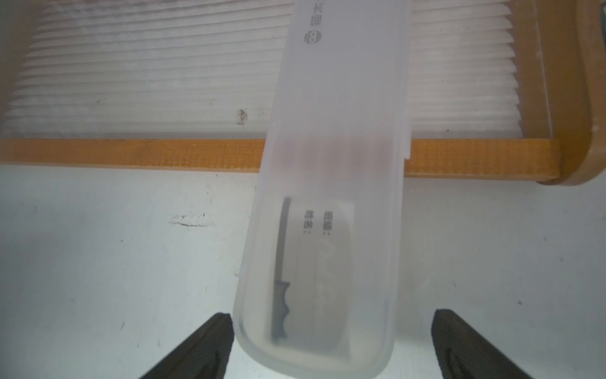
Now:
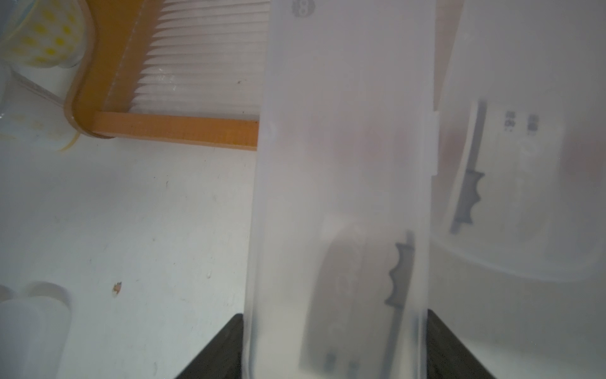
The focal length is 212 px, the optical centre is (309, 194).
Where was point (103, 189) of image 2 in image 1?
out of view
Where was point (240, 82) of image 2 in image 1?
[103, 100]
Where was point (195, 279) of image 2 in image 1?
[61, 302]
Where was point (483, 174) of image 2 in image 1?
moved
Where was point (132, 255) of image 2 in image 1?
out of view
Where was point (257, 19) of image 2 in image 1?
[121, 38]
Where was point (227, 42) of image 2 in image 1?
[93, 61]
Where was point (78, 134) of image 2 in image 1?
out of view
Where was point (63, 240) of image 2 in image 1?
out of view
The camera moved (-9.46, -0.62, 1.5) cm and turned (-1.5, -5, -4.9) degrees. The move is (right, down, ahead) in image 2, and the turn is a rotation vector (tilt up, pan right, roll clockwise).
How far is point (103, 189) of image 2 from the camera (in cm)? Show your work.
Match in image 1: out of view, so can't triangulate
Depth ≈ 21.0 cm
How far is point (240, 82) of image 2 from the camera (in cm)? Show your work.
Match in image 1: (103, 100)
Lens distortion: small, but non-square pixels can throw off triangulation
Depth ≈ 17.9 cm
